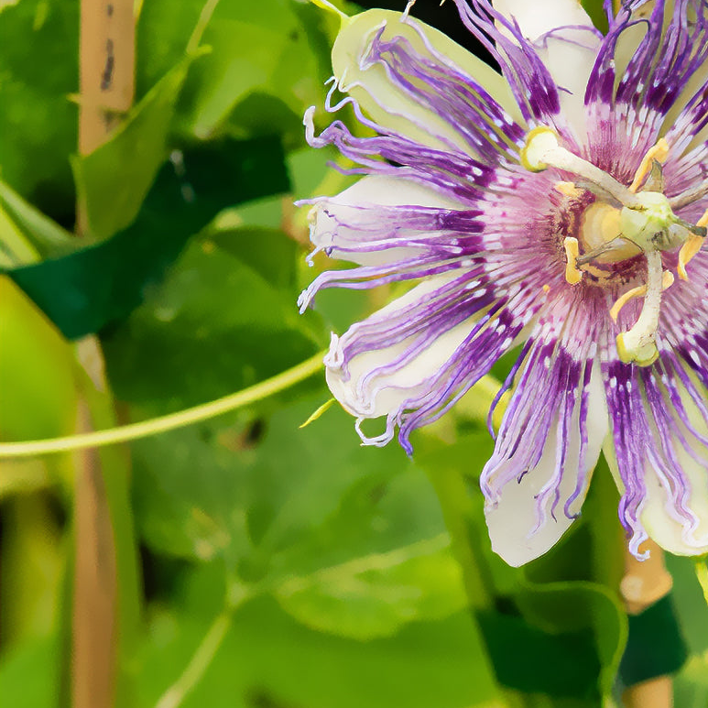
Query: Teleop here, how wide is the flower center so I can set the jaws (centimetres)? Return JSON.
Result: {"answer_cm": 2.4}
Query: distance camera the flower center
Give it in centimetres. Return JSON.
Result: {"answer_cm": 21.0}
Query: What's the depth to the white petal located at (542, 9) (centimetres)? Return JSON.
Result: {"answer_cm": 21.0}
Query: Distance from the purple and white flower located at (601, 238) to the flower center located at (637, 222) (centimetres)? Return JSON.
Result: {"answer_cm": 1.4}
